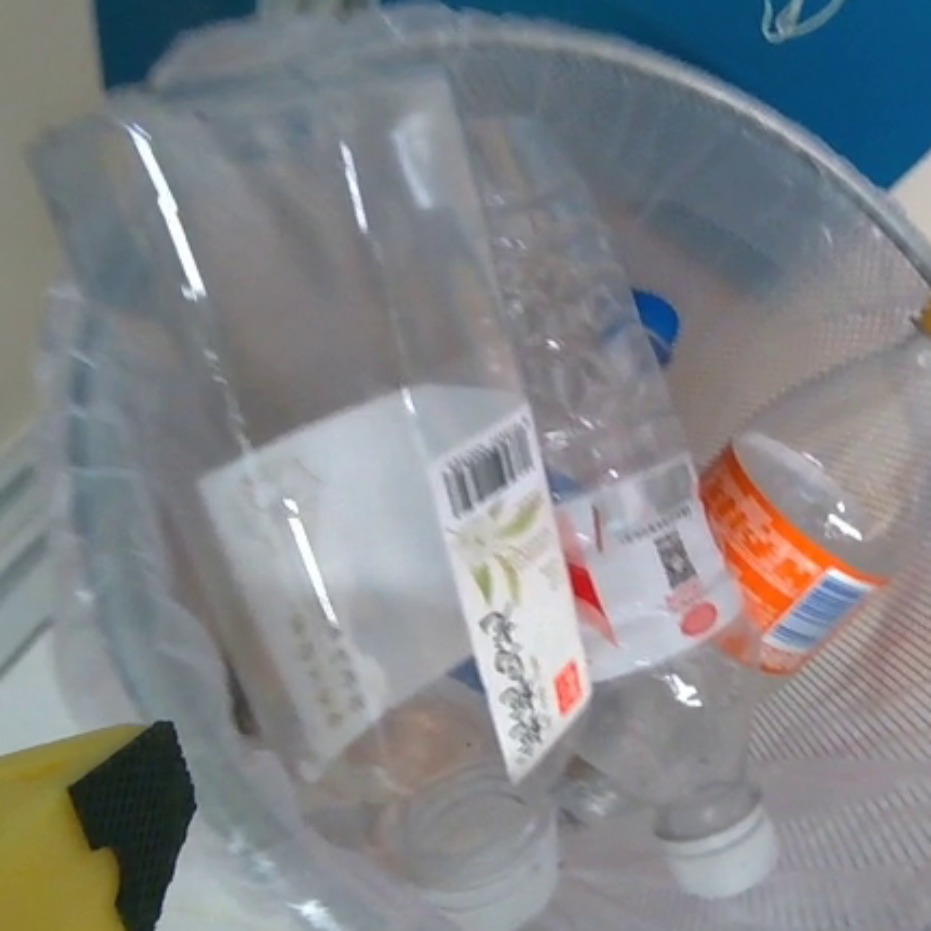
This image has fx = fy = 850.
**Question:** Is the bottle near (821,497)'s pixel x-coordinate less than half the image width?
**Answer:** No

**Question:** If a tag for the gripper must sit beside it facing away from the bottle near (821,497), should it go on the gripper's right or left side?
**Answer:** Left

